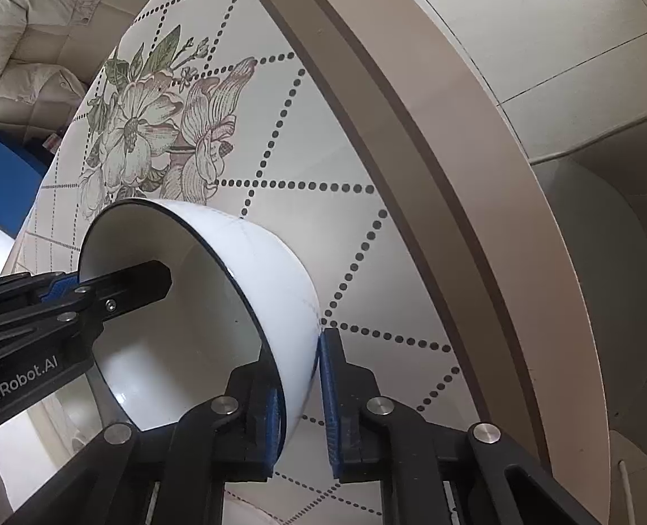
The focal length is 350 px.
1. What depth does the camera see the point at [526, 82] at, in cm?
That's 60cm.
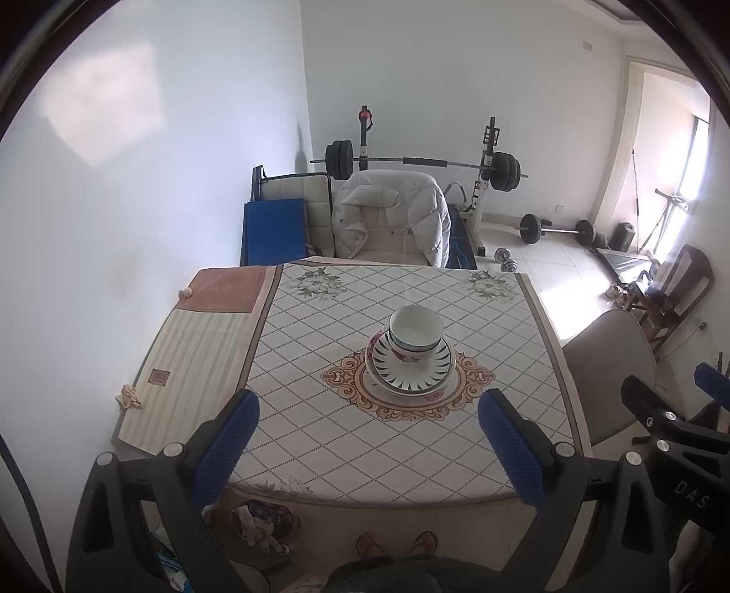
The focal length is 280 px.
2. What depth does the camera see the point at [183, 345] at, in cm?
That's 68cm.
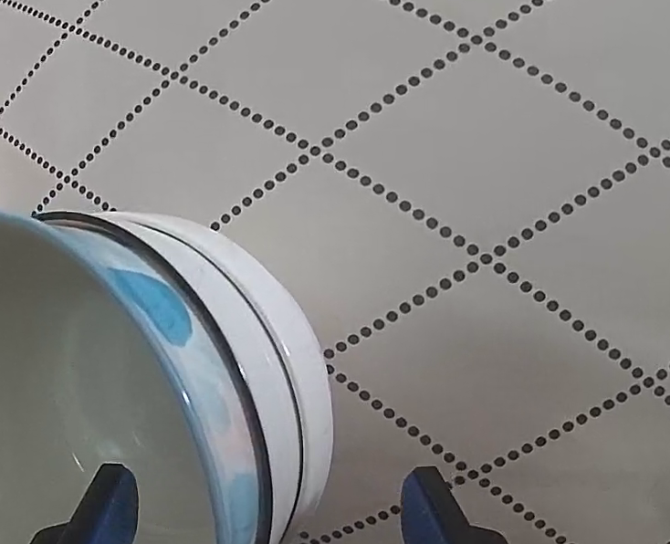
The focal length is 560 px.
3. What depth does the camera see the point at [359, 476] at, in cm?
That's 18cm.
